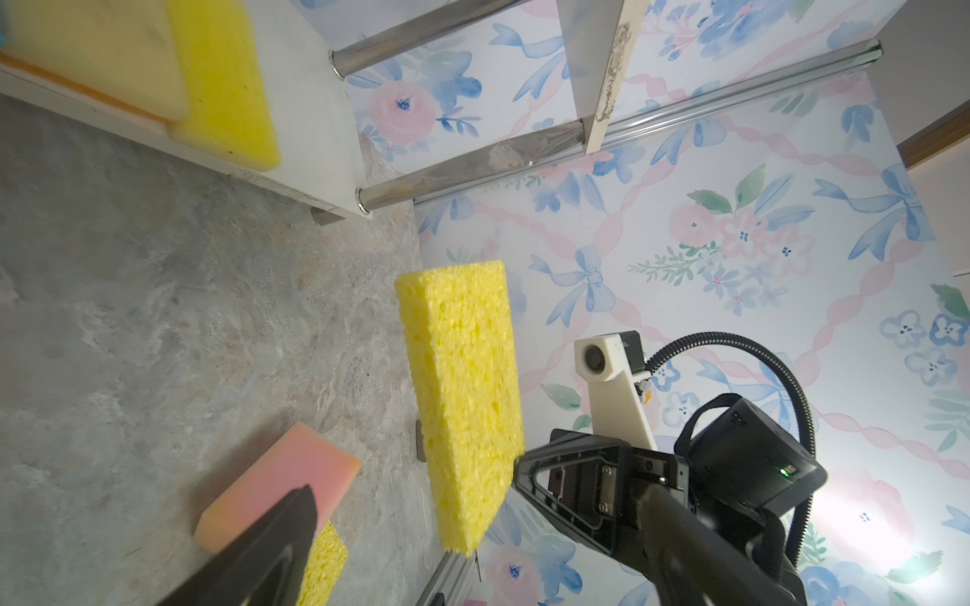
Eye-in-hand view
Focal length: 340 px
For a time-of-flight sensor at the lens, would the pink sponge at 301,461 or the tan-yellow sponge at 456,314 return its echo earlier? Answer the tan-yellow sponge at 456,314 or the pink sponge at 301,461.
The tan-yellow sponge

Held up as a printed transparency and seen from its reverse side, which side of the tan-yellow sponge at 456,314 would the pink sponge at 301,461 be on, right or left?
Right

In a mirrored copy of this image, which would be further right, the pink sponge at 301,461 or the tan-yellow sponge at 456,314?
The pink sponge

